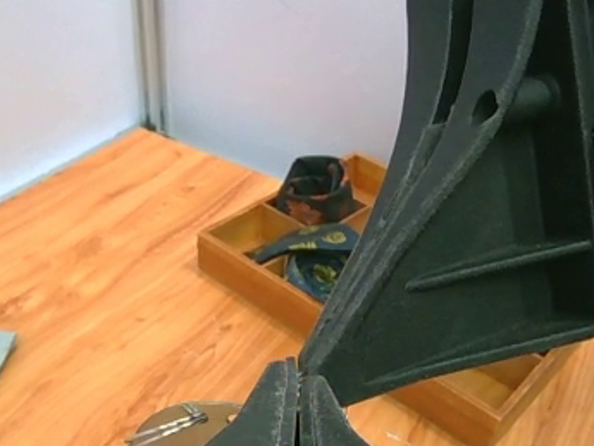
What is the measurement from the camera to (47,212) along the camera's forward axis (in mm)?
777

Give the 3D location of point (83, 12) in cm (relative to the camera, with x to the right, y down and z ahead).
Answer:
(-25.9, -25.2, 84.7)

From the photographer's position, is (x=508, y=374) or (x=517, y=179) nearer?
(x=517, y=179)

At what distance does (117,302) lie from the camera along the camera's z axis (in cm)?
65.8

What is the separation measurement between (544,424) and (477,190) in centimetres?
46.8

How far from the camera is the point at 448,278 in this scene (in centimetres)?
16.5

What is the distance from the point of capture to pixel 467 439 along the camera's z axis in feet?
1.76

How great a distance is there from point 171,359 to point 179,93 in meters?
0.49

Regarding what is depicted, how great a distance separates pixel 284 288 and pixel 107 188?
0.32m

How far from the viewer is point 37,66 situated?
80.9 cm

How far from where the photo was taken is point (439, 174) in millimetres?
165

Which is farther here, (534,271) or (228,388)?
(228,388)

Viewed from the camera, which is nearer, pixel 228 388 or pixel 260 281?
pixel 228 388

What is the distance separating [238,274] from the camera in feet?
2.18

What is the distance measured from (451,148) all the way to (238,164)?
0.74 m

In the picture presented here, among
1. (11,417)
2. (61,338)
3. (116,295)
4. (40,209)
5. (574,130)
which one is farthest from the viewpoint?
(40,209)

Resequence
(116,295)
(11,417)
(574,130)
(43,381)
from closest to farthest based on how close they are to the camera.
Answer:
1. (574,130)
2. (11,417)
3. (43,381)
4. (116,295)

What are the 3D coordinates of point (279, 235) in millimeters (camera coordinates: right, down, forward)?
(-18, 14, 725)

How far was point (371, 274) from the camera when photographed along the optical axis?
16.2 cm

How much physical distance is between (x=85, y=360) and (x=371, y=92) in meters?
0.45

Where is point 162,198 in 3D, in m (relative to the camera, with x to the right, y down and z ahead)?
(-0.161, -0.027, 0.816)

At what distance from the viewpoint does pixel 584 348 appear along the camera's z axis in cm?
65.1

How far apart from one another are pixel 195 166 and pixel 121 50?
0.19 meters
